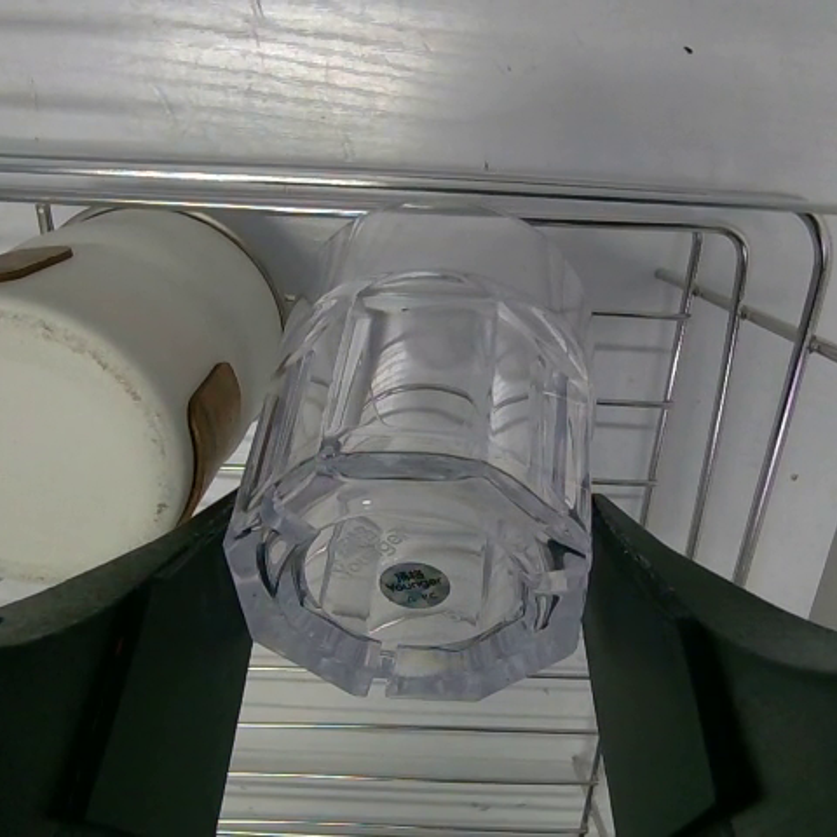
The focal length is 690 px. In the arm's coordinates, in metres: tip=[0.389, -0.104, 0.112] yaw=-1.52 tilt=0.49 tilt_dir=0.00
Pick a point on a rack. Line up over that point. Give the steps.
Rack: pixel (548, 792)
Where the gripper would land: (423, 504)
Offset right in the picture ≈ 0.058 m
Offset up in the picture ≈ -0.224 m
Picture right, in the arm's axes = (cos(yaw), sin(yaw)) = (cos(-1.52), sin(-1.52)) = (0.051, -0.999)
Picture up, in the arm's axes = (-sin(yaw), cos(yaw)) = (0.999, 0.051)
Move = offset right × picture right + offset up × picture up = 0.058 × (0.051, -0.999) + (-0.224) × (0.999, 0.051) = (-0.221, -0.069) m
New position = tip + move = (0.389, -0.104) + (-0.221, -0.069) = (0.168, -0.173) m
Distance to move = √((-0.221)² + (-0.069)²) = 0.232 m
Lined up to begin with (within 0.02 m)? 0.232 ≥ 0.02, so no
